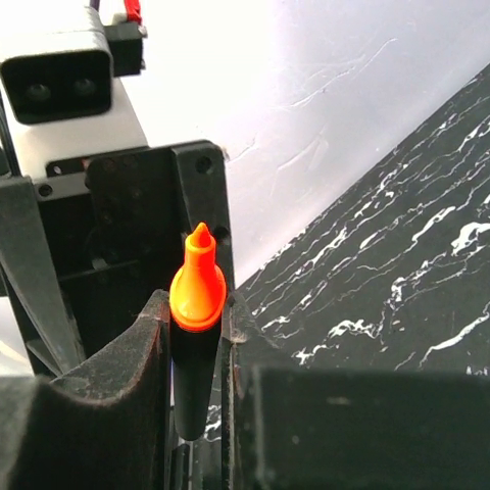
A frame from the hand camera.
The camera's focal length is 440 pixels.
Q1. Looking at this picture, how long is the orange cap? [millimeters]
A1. 29

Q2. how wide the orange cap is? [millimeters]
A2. 14

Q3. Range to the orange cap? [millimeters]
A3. 123

